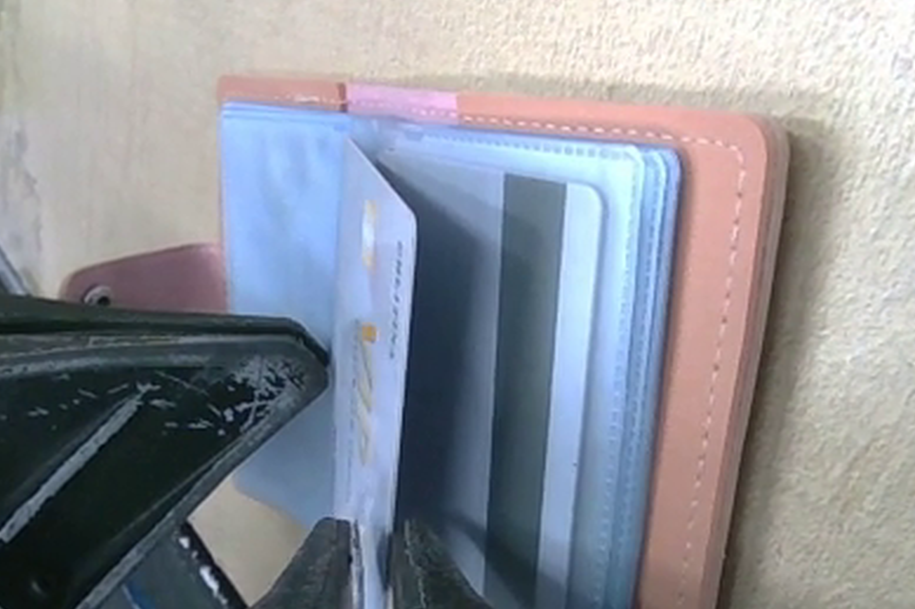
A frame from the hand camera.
> how far ahead along the gripper direction is the thin credit card at pixel 375,238
(Unit: centimeters) Leave out the unit.
3.9
